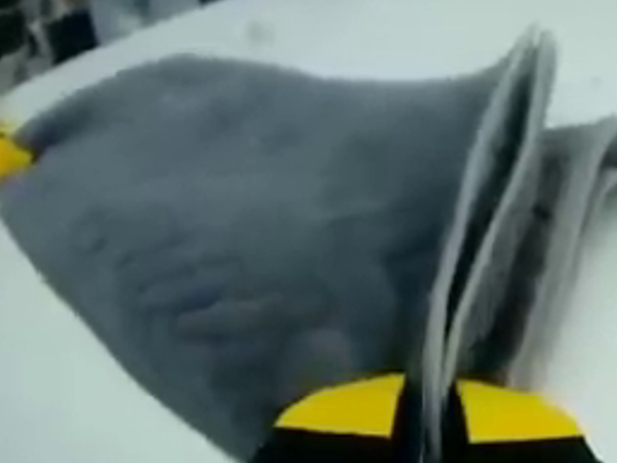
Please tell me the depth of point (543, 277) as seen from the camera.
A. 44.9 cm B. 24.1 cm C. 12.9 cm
C. 12.9 cm

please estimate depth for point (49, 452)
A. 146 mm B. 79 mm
A. 146 mm

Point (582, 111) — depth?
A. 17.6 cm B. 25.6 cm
B. 25.6 cm

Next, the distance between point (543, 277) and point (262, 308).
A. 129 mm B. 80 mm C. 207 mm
B. 80 mm

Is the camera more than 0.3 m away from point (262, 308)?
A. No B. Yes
A. No

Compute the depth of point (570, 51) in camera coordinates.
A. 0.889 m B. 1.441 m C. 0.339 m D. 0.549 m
C. 0.339 m

